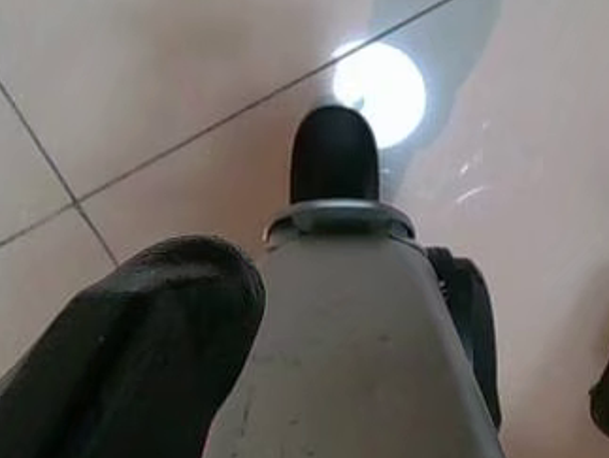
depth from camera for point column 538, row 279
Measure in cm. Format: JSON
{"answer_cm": 64.7}
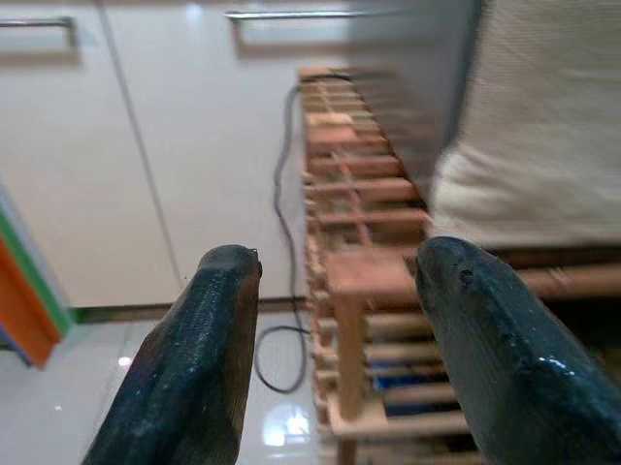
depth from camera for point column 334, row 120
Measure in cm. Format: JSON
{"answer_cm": 47.7}
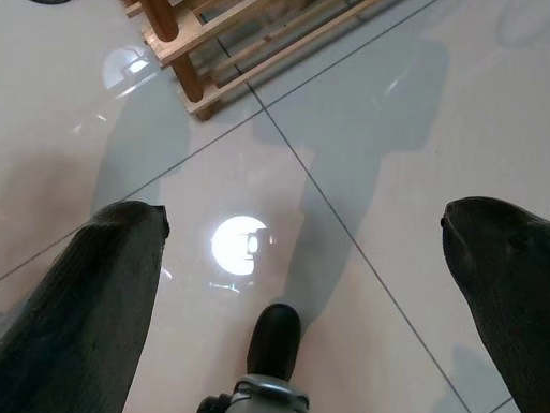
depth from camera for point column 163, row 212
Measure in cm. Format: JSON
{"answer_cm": 10.2}
